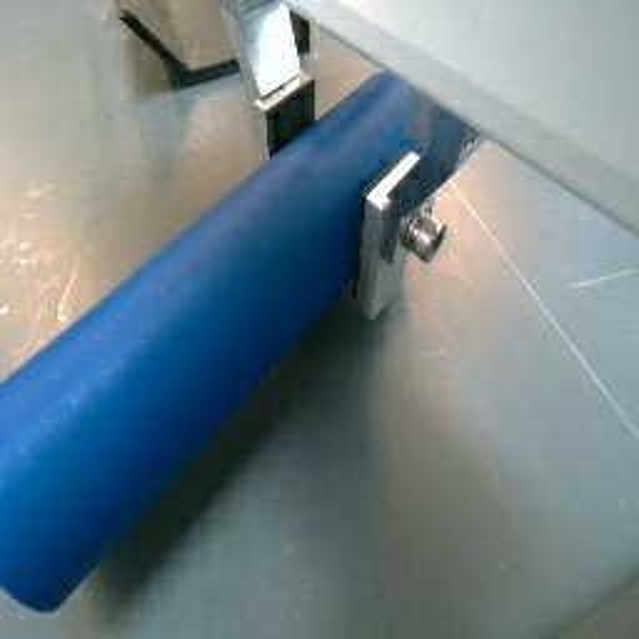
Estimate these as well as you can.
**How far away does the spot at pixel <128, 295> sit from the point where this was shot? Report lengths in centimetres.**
10.8

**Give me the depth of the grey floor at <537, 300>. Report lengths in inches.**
6.0

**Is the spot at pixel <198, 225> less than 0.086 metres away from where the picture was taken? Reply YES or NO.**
NO

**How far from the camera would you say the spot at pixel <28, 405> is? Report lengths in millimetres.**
94

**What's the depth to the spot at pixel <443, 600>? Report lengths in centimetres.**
10.6

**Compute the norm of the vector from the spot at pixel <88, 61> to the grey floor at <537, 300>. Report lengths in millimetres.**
277

